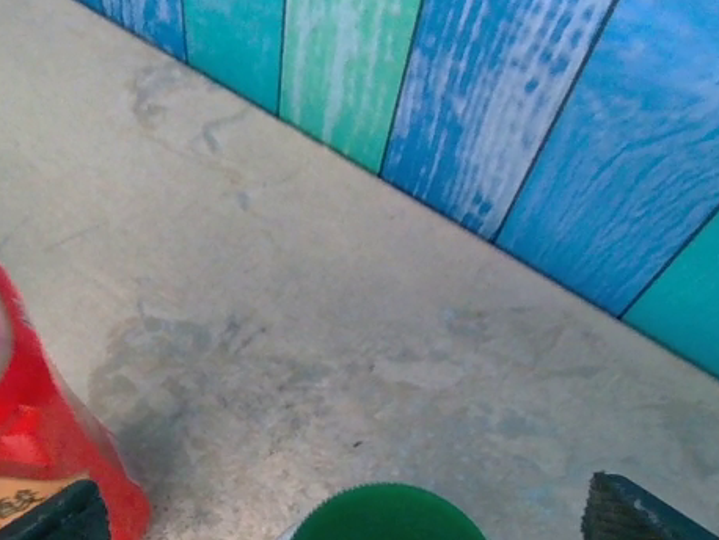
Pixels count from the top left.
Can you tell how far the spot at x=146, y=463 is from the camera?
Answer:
300 millimeters
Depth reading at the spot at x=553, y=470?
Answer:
323 millimeters
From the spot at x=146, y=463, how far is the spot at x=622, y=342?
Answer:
280 millimeters
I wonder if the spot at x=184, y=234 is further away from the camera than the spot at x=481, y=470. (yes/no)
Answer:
yes
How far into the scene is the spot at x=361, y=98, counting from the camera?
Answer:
417 millimeters
